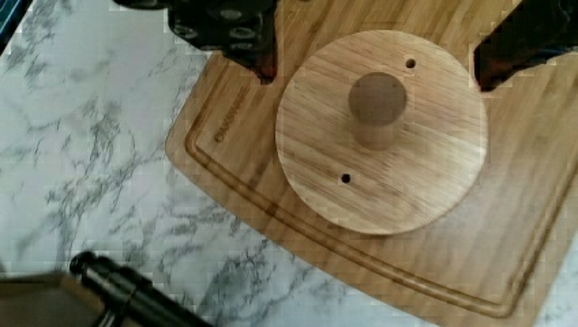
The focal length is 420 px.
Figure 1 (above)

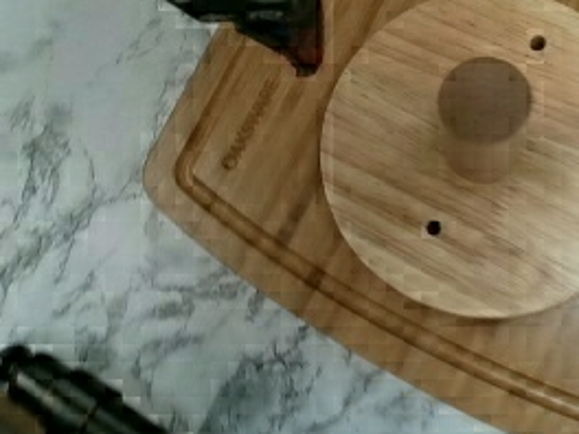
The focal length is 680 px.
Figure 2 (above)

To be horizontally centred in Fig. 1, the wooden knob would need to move left.
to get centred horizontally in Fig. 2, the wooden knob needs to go left.
